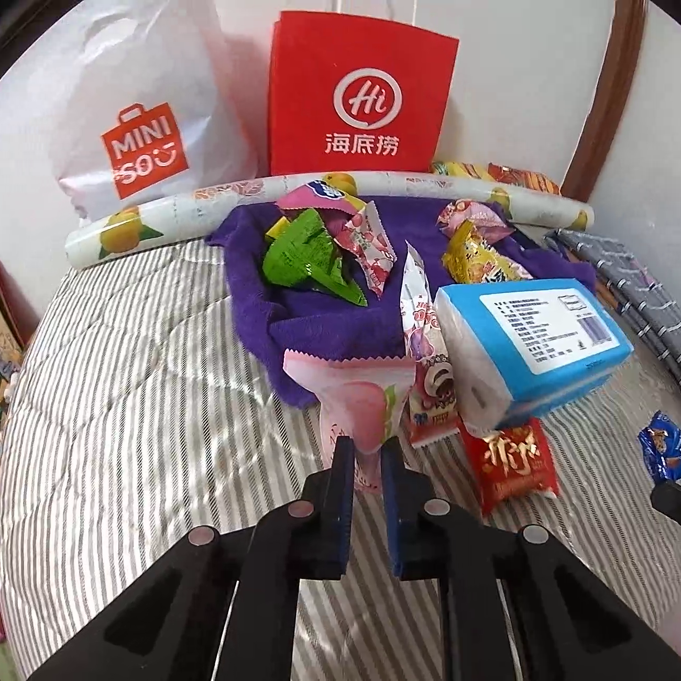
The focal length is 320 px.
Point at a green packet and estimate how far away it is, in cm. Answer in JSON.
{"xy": [305, 254], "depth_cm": 22.6}
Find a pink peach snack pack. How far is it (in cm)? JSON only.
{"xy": [363, 396], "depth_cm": 11.1}
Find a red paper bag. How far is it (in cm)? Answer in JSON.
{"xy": [358, 88], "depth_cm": 27.3}
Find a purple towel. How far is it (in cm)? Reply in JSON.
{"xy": [273, 318], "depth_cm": 18.3}
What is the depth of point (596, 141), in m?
0.457
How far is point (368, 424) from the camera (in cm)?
11.2
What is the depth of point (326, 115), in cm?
29.5
